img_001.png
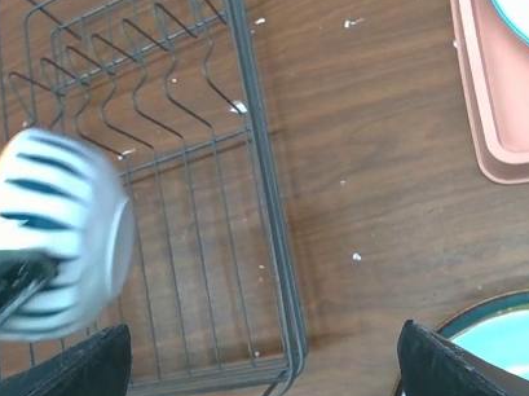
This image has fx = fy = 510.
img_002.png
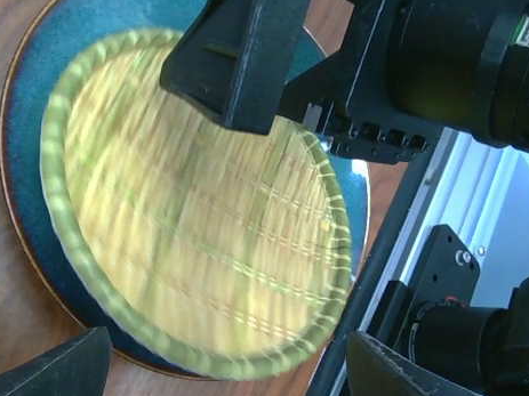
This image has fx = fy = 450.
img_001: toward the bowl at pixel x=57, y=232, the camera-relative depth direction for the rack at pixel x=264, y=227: closer
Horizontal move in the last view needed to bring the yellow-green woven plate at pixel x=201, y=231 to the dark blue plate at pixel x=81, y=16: left.
